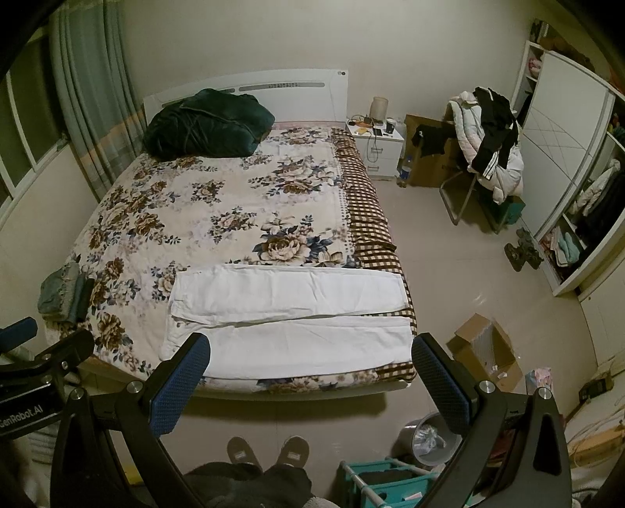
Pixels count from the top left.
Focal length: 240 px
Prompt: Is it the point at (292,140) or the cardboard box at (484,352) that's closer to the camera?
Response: The cardboard box at (484,352) sits closer.

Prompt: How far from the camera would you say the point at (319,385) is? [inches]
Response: 24.7 inches, roughly.

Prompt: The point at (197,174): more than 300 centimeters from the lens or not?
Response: nope

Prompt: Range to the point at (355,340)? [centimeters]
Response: The camera is 68.1 centimeters from the point at (355,340).

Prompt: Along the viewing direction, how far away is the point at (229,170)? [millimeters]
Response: 1192 millimeters or so.

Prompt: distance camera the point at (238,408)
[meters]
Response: Close to 0.958 meters.

